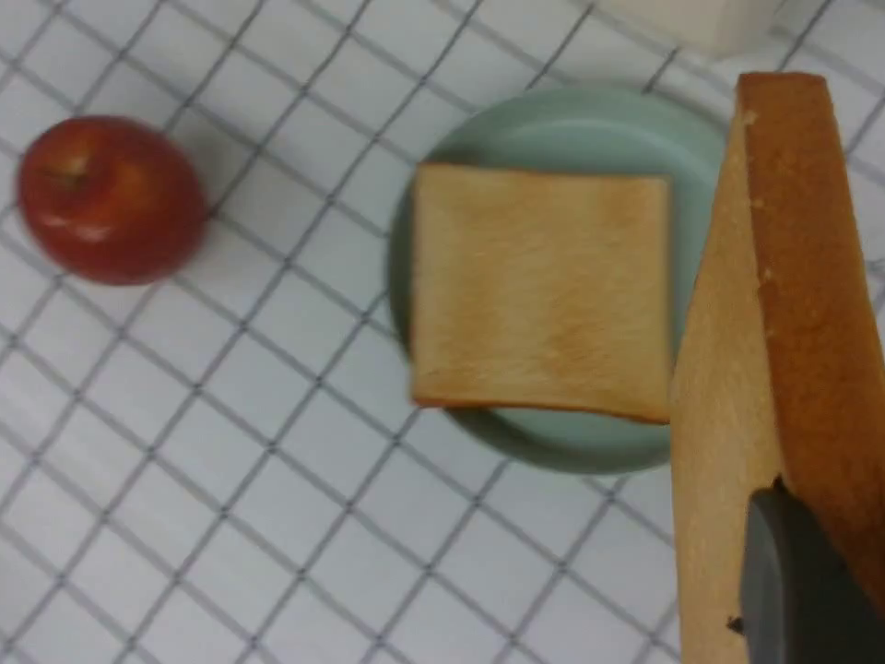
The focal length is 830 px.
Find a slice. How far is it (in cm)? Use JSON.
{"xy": [540, 279], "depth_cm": 37.1}
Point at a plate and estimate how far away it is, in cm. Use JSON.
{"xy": [569, 130], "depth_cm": 40.8}
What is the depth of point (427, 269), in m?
0.378
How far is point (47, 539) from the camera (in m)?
0.427
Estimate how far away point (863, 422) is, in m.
0.112
